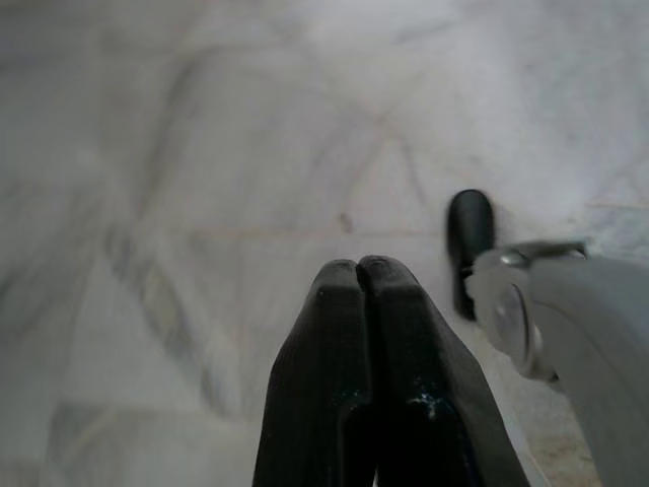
Question: Would the surface at (97, 345) be more than 2000mm from the camera in this shot? Yes or no?
Answer: no

Question: Give me the range from the camera to the surface at (188, 191). No need to be exact. Tell me briefly.
Answer: About 780mm from the camera.

Question: Which sits in front relative to the camera, the surface at (382, 92) or the surface at (126, 282)? Tell me briefly.
Answer: Closer: the surface at (382, 92)

Question: Give me the range from the camera to the surface at (101, 97). No need to be exact. Tell me briefly.
Answer: I'd estimate 844mm.

Question: Let me know the depth of the surface at (513, 160). No need to be exact. Tell me briefly.
Answer: The depth is 617mm.

